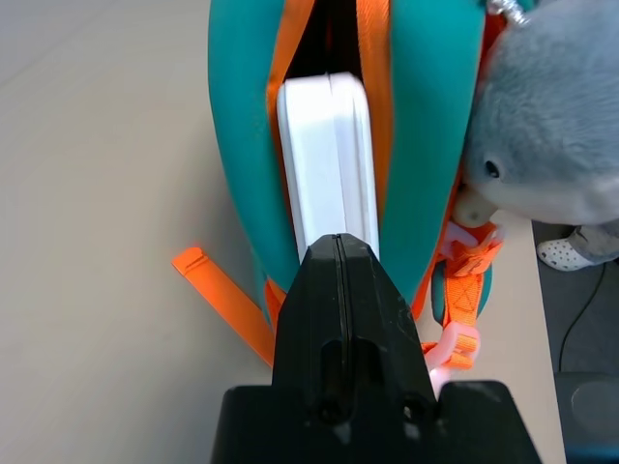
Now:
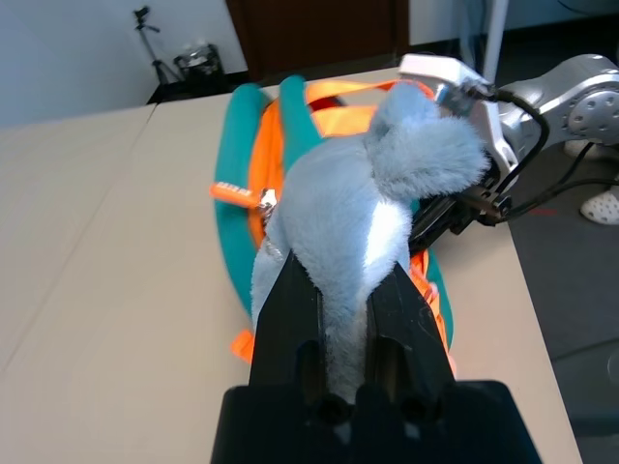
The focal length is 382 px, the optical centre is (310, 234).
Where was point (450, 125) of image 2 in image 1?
moved
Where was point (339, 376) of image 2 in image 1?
moved
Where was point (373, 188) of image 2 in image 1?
moved
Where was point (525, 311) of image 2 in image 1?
[539, 311]
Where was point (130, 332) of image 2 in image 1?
[45, 196]
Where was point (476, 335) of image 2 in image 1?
[481, 322]
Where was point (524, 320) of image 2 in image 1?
[537, 320]
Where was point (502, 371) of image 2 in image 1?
[504, 369]
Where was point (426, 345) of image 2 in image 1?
on the gripper
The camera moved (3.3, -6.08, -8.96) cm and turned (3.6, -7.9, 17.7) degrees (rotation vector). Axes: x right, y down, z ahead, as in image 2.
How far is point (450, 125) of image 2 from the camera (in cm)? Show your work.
Same point in image 1: it moved, so can't triangulate
Depth by eye ≈ 9.2 cm
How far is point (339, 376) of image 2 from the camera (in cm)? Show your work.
Same point in image 1: it moved, so can't triangulate
Depth by eye ≈ 9.0 cm
